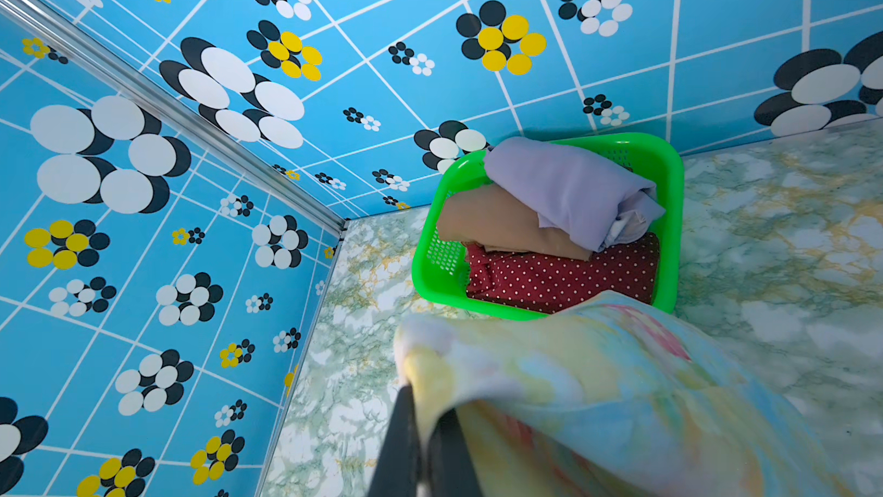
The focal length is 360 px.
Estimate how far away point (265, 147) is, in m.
0.80
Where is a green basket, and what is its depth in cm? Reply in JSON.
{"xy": [642, 152], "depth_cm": 49.1}
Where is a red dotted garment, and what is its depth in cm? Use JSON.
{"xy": [533, 281], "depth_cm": 49.7}
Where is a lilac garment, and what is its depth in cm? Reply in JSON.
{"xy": [588, 197], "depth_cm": 43.9}
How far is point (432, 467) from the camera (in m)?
0.07
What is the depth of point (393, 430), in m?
0.08
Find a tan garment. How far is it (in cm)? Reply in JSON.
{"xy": [486, 218], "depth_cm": 56.0}
